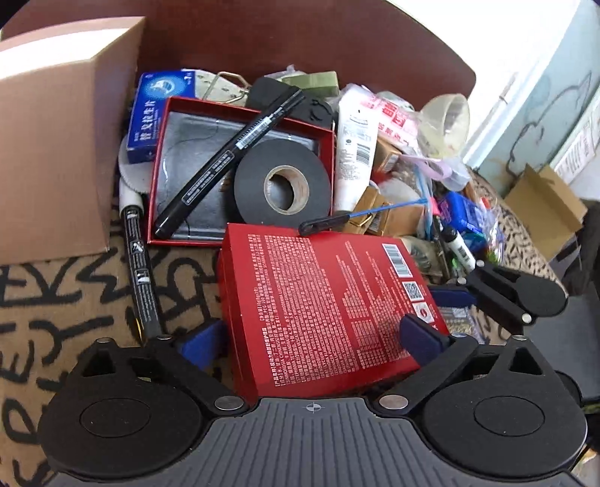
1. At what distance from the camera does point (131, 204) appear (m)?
Roughly 0.161 m.
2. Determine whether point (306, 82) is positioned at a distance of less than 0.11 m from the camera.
No
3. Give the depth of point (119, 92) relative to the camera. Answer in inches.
Approximately 5.6 in.
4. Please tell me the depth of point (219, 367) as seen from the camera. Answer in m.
Maybe 0.135 m.
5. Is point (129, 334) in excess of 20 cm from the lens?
No
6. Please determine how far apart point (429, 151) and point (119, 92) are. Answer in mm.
Roughly 340 mm.
